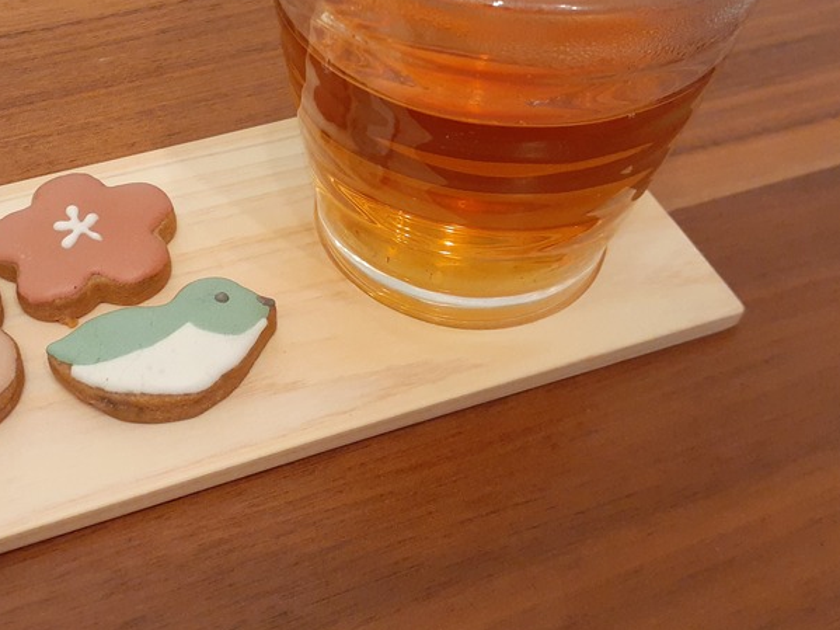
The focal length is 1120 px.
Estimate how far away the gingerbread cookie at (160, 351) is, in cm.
22.9
